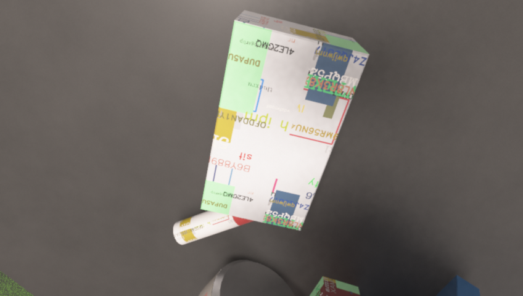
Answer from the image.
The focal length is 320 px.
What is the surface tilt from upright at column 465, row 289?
about 0 degrees
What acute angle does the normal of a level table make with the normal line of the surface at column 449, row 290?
about 63 degrees
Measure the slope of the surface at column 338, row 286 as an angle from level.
about 90 degrees
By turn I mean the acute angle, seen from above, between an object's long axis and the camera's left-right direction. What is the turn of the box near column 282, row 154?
about 77 degrees
